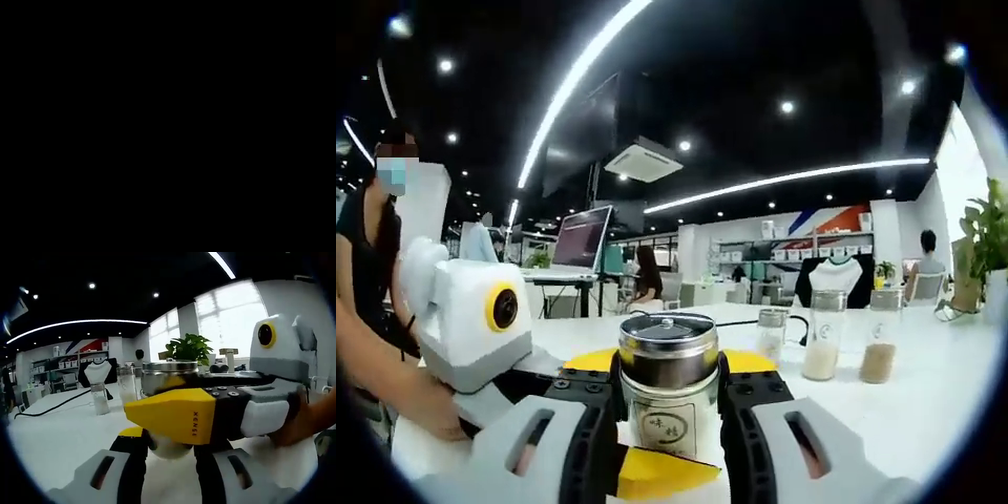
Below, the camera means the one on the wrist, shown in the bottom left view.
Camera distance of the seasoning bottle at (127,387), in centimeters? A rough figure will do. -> 29 cm
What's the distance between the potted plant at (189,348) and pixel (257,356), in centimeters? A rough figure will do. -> 76 cm
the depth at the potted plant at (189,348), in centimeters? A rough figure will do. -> 83 cm
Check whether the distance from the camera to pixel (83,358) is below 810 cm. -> Yes
